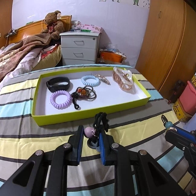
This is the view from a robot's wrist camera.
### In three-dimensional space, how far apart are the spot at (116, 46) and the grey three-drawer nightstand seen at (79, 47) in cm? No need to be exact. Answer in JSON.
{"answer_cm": 63}

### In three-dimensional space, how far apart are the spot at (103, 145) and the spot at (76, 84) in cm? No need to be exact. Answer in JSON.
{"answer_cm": 21}

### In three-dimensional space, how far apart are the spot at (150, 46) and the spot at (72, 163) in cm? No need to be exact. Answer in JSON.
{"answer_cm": 122}

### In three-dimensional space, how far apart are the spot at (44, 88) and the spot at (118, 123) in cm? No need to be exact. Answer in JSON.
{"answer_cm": 21}

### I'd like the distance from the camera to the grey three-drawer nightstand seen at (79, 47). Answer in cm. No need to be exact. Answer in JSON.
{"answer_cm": 86}

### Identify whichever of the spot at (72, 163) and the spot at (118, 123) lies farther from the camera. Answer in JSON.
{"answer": "spot at (118, 123)"}

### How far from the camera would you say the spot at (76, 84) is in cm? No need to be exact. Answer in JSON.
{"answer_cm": 26}

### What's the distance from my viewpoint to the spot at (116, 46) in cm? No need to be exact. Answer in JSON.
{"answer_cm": 122}

